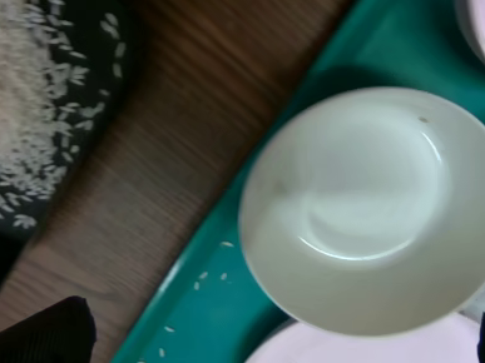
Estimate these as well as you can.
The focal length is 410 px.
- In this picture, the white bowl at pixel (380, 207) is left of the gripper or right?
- Easy: right.
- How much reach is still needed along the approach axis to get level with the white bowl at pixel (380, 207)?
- 121 millimetres forward.
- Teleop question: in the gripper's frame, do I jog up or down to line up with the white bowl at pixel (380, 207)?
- Move the gripper down.
